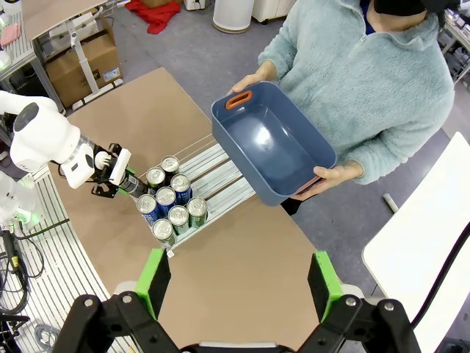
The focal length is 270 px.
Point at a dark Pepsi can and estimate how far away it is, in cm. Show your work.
Location: (165, 196)
Edges: (156, 201), (175, 201)
Size in pixels = 175 - 156 = 19 px
True size ≈ 4.8 cm
Distance = focal length × true size / size in pixels = 270 × 4.8 / 19 = 68.2 cm
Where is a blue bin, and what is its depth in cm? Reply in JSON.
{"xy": [269, 140], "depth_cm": 69.4}
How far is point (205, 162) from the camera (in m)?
0.865
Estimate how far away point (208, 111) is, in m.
2.028
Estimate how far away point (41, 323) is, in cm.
68.7
